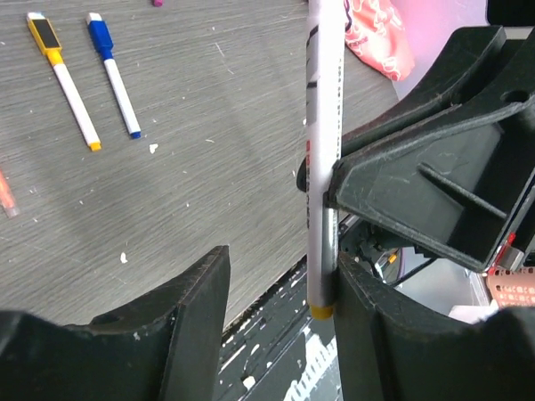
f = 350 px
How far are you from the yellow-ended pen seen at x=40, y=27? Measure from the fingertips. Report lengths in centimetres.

The straight-line distance between the gripper tips and the yellow-ended pen seen at x=40, y=27 is 27.8 cm.

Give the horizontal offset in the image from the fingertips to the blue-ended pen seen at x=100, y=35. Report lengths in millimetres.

The left/right displacement of the blue-ended pen seen at x=100, y=35 relative to the tool tip is 158 mm to the left.

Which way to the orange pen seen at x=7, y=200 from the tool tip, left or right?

With respect to the fingers, the orange pen seen at x=7, y=200 is located on the left.

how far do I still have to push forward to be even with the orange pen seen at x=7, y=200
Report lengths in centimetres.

The along-axis distance from the fingertips to the orange pen seen at x=7, y=200 works out to 8.3 cm.

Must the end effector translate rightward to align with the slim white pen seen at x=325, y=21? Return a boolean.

True

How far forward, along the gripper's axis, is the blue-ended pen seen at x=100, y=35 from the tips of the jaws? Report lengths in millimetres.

Along the tool axis, the blue-ended pen seen at x=100, y=35 sits beyond the tool tip by 228 mm.

